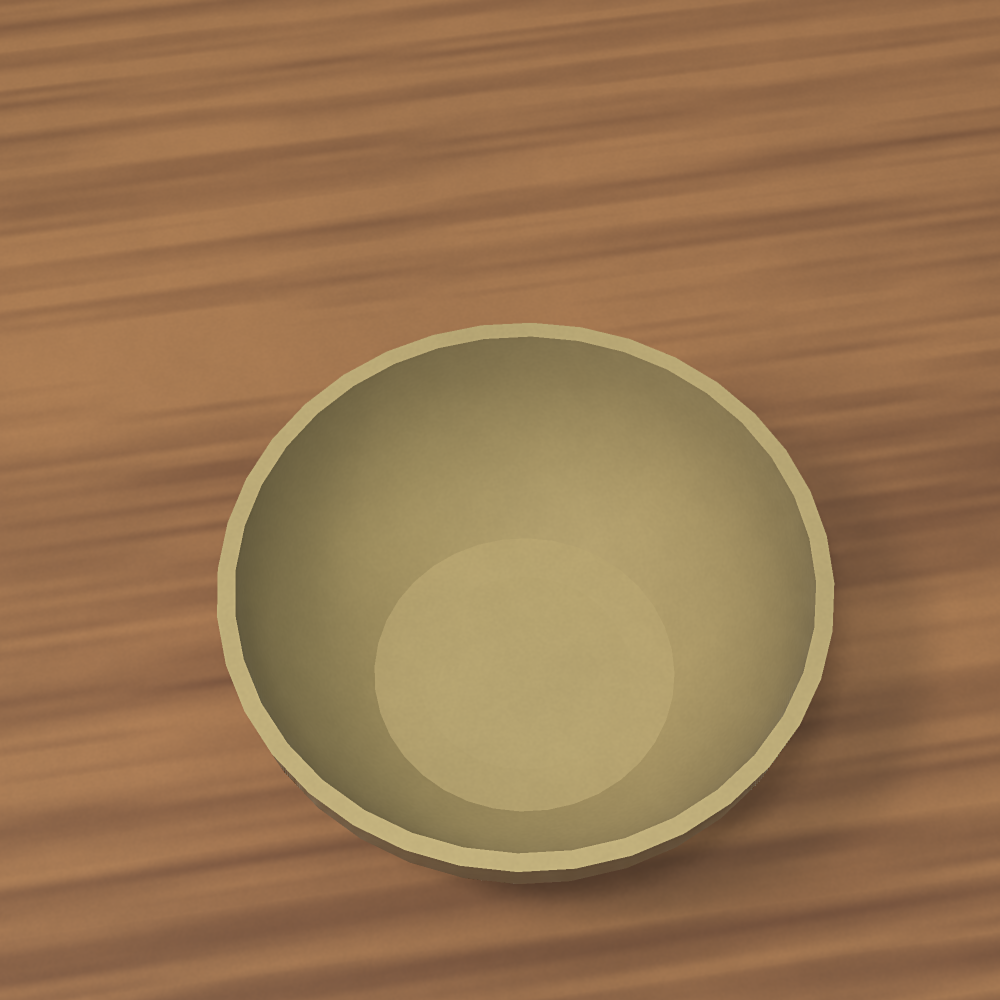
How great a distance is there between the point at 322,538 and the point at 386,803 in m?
0.051

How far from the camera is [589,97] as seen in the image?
1.427 ft

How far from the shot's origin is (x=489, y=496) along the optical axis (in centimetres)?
37.3

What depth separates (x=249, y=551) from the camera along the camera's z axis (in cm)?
33.8

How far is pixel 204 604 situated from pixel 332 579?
0.029 metres

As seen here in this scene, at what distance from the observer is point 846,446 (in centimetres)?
39.0

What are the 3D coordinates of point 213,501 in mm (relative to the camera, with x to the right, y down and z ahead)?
(-56, 0, 385)

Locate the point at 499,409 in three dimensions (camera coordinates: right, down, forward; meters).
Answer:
(0.000, -0.017, 0.366)

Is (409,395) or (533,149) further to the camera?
(533,149)

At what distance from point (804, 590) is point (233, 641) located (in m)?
0.096

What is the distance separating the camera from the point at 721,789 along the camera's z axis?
12.22 inches

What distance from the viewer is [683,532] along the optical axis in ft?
1.196

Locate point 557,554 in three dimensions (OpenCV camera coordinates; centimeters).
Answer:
(1.1, 1.0, 37.3)

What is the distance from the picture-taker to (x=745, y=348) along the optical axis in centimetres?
40.1

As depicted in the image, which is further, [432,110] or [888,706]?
[432,110]

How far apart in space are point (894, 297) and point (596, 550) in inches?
3.47

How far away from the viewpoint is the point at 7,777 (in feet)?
1.169

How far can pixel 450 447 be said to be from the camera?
36.8 cm

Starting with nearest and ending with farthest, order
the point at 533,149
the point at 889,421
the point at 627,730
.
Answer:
the point at 627,730 → the point at 889,421 → the point at 533,149

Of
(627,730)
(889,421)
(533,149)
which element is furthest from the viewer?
(533,149)

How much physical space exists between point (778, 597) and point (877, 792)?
4.1cm

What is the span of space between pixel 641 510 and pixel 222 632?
86 millimetres
